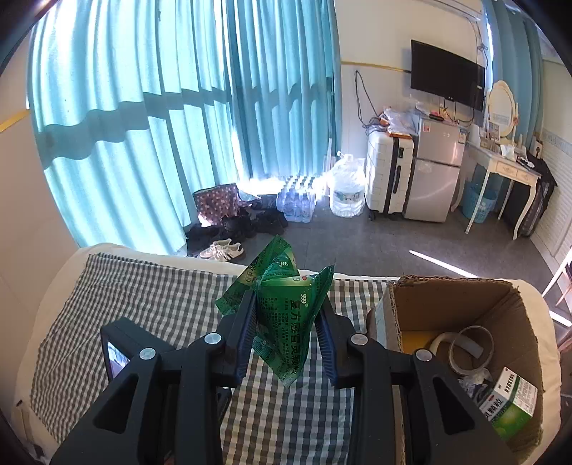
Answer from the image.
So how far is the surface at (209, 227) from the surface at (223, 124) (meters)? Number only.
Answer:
0.89
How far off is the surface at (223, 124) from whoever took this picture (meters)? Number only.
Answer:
1.63
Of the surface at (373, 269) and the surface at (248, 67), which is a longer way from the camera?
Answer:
surface at (248, 67)
